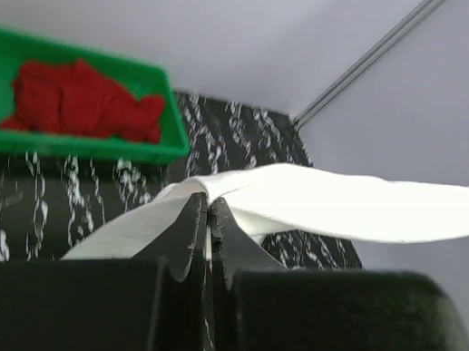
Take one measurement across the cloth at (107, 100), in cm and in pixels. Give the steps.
True size ≈ 28.8 cm
Opposite edges: (14, 91), (163, 106)
Size in the image = sqrt((163 - 14)^2 + (106 - 91)^2) = 150 px
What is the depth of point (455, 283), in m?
0.81
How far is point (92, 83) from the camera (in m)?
0.69
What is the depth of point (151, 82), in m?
0.82
